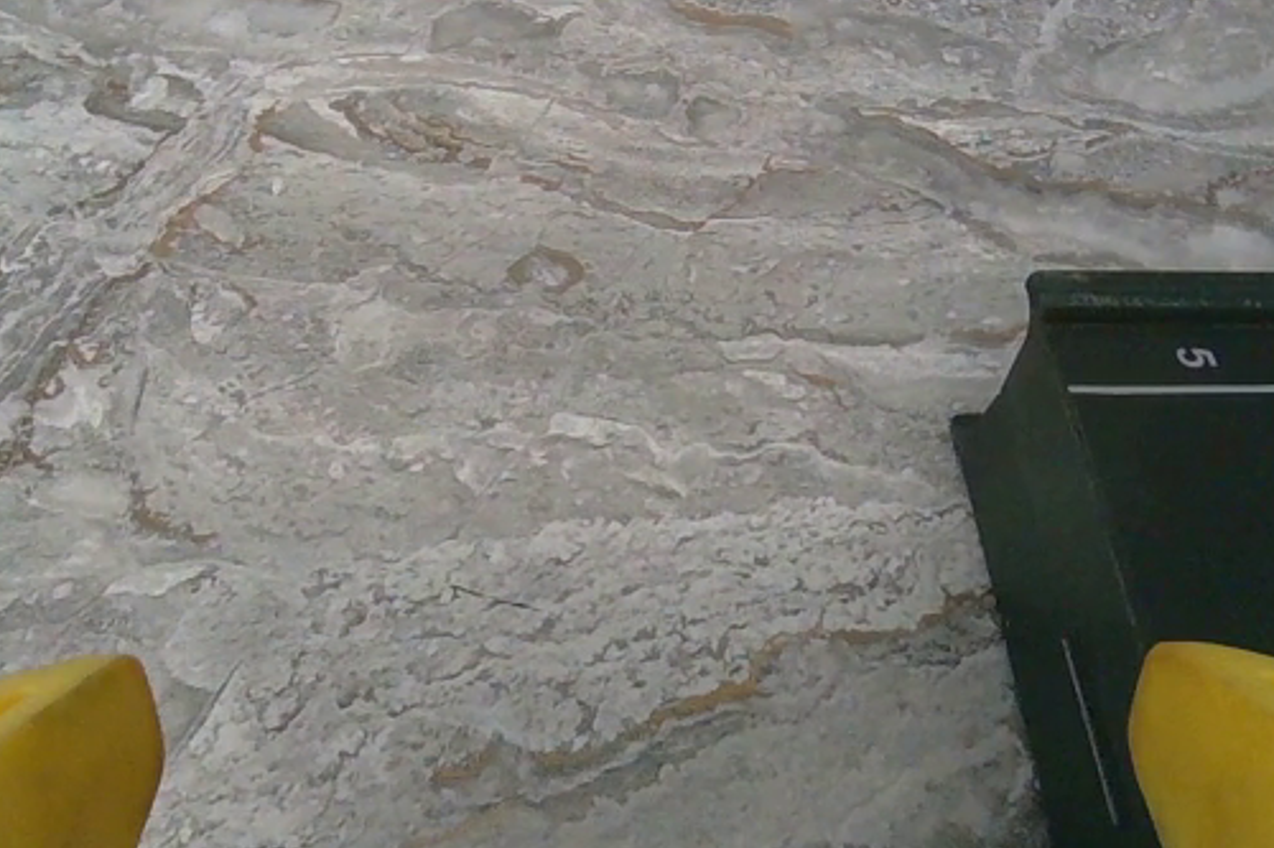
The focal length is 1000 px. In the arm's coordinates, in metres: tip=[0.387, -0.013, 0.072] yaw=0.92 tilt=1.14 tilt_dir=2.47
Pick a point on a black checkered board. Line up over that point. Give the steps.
Black checkered board: pixel (1247, 477)
Spot straight below the gripper: (634, 836)
Gap right in the picture ≈ 0.078 m
Gap up in the picture ≈ 0.034 m
Picture right, in the arm's axes = (cos(yaw), sin(yaw)) = (cos(0.92), sin(0.92)) = (0.606, 0.796)
Picture up, in the arm's axes = (-sin(yaw), cos(yaw)) = (-0.796, 0.606)
Move = gap right × picture right + gap up × picture up = 0.078 × (0.606, 0.796) + 0.034 × (-0.796, 0.606) = (0.020, 0.083) m
New position = tip + move = (0.387, -0.013) + (0.020, 0.083) = (0.407, 0.070) m
Distance to move = √(0.020² + 0.083²) = 0.085 m
Lined up already (within 0.02 m)? 0.085 ≥ 0.02, so no
